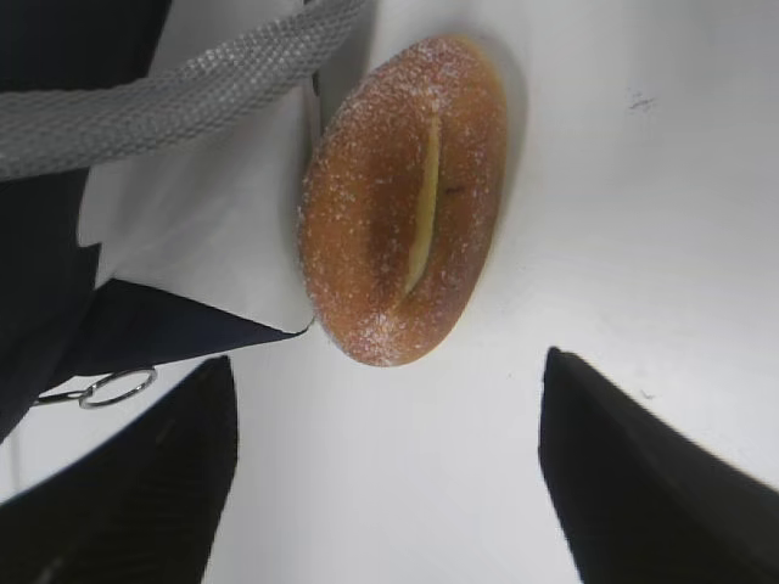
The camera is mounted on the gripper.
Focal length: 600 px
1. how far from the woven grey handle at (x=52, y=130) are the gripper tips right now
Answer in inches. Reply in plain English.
I estimate 3.2in.
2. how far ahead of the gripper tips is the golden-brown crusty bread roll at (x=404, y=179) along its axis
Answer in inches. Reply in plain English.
About 3.0in, forward only.
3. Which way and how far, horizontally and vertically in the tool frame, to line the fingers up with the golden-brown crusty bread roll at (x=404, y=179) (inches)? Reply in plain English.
The gripper should go 0.3in to the right and 0.9in up.
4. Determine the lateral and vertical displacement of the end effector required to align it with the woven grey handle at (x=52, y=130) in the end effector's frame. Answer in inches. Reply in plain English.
To line the gripper up with the woven grey handle at (x=52, y=130) in its own frame, it should move 2.4in to the left and 2.0in up.
